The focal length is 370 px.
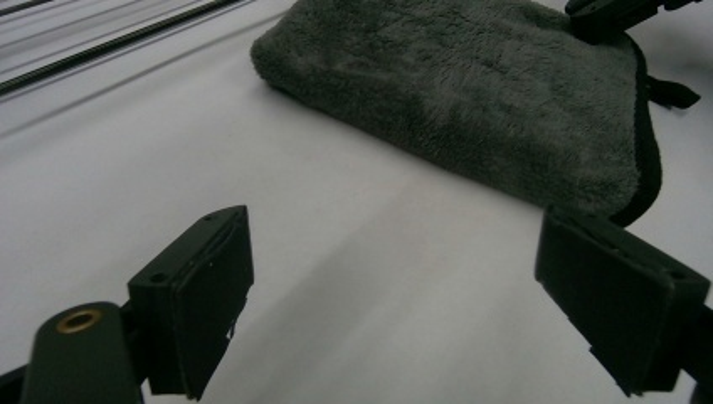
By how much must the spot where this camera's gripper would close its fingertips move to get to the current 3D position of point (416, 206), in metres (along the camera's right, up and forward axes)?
(0.018, 0.006, 0.058)

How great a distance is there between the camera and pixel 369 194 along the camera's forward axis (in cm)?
17.2

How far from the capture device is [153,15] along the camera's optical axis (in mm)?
213

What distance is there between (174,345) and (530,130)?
171 mm

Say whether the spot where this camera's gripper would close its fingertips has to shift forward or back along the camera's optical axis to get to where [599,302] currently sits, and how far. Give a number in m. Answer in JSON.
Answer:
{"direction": "back", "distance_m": 0.038}

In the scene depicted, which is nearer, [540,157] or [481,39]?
[540,157]

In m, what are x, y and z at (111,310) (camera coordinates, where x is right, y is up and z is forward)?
(-0.043, -0.019, 0.064)

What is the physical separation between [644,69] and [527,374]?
19.2cm

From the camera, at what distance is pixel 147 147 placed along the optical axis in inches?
6.64

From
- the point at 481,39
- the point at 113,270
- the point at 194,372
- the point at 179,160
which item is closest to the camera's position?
the point at 194,372

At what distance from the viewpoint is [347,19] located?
0.196 m

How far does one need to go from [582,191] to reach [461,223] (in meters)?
0.057

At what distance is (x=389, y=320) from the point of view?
0.144 m

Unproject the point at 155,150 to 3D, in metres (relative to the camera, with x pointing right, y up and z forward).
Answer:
(-0.093, 0.024, 0.168)

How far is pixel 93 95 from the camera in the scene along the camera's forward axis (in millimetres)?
179

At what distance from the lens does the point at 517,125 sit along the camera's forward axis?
17.6 cm

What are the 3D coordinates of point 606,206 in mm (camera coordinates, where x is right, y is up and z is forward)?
(113, -2, 165)

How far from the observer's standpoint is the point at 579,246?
0.261ft

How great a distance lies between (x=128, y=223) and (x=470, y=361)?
14.8 centimetres

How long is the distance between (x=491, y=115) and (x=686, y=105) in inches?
5.93

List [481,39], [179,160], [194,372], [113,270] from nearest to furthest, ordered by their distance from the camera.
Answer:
[194,372]
[113,270]
[179,160]
[481,39]

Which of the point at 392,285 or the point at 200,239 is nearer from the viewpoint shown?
the point at 200,239

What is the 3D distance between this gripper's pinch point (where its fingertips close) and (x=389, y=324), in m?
0.050

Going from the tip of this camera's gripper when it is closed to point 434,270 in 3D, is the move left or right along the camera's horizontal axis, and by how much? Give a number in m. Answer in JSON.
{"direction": "right", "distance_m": 0.024}

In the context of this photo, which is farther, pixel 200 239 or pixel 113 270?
pixel 113 270

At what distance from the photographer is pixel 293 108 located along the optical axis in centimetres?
19.2

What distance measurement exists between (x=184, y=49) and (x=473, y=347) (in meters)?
0.210
